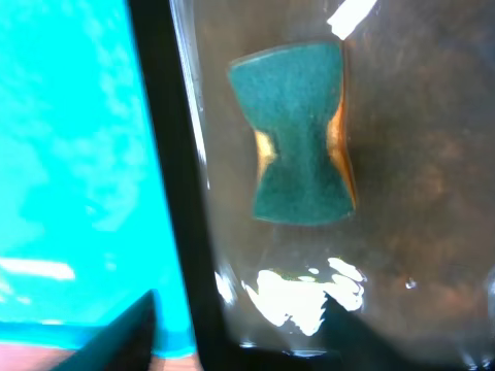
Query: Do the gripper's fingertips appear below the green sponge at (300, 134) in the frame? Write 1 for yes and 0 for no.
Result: 1.
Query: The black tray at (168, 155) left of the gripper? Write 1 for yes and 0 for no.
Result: 1
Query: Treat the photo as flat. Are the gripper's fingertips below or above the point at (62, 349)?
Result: Above.
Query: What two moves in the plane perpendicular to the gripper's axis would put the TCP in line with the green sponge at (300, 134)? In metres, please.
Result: 0.033 metres to the right, then 0.021 metres up.
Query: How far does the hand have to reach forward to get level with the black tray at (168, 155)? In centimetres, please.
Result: 11.0 centimetres.
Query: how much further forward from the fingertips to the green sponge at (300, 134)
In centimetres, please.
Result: 10.1 centimetres.
